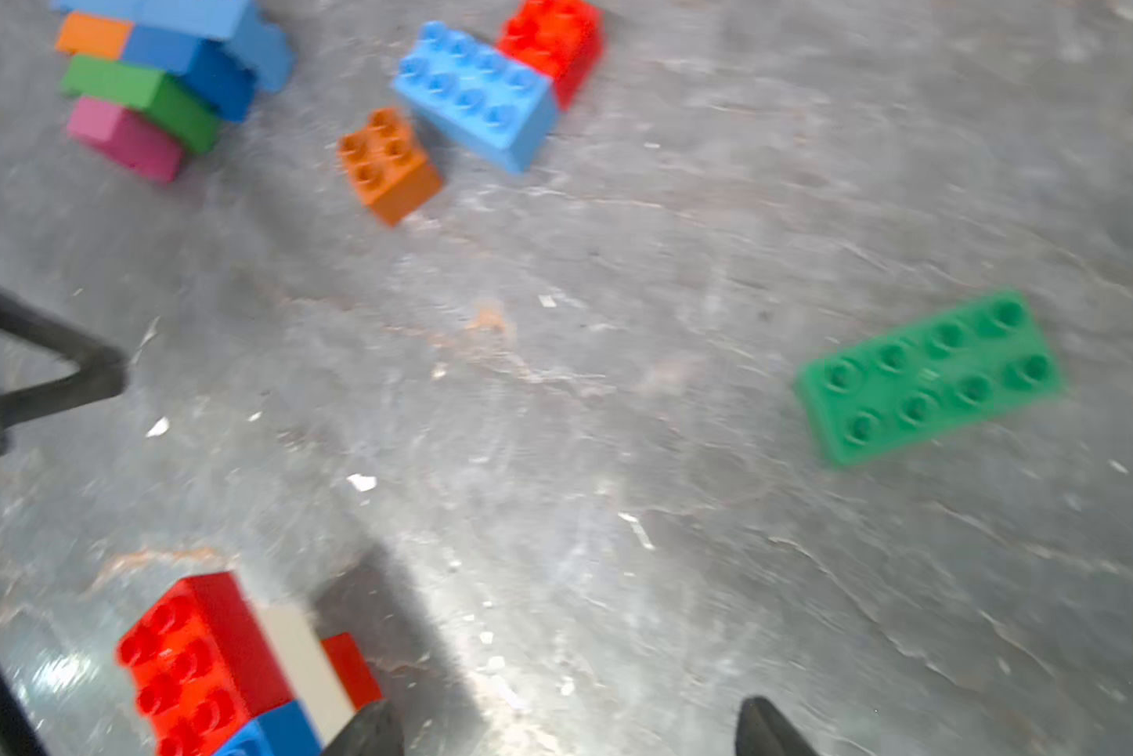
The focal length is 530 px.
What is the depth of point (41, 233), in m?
0.295
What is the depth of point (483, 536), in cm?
20.6
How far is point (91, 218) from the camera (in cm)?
28.7
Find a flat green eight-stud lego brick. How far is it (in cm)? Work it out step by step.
Location: (926, 378)
Endpoints: (906, 326), (946, 430)
Size in the image = √((946 - 906)² + (430 - 326)²) = 111 px
Physical size ≈ 3.2 cm
Depth = focal length · physical size / size in the image = 530 · 3.2 / 111 = 15.3 cm
